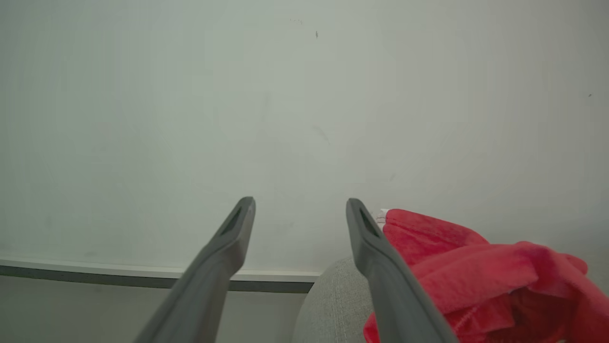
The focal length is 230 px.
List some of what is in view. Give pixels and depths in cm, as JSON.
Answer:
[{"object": "baseboard", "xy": [118, 271], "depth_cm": 56.2}, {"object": "seat", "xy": [333, 304], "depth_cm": 23.9}]

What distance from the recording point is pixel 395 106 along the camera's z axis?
1.378 ft

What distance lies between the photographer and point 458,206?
514 millimetres

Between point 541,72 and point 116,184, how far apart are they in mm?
849

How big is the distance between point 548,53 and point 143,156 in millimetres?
771

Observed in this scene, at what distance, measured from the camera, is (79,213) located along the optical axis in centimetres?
50.3

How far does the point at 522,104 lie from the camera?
1.358 ft

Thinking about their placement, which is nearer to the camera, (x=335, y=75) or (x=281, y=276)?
(x=335, y=75)

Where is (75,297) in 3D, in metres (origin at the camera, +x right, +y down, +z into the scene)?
(-0.556, 0.264, 0.539)

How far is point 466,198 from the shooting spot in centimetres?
50.4

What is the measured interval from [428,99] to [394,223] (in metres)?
0.304

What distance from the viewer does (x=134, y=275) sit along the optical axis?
1.865 feet

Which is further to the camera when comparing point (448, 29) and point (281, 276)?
point (281, 276)

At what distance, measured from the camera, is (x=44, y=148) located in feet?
1.437

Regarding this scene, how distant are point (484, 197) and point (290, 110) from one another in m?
0.464

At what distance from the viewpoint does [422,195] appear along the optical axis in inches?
19.68

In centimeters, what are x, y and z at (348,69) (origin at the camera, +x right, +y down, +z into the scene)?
(7.8, -20.7, 39.3)

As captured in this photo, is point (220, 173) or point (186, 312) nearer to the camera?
point (186, 312)
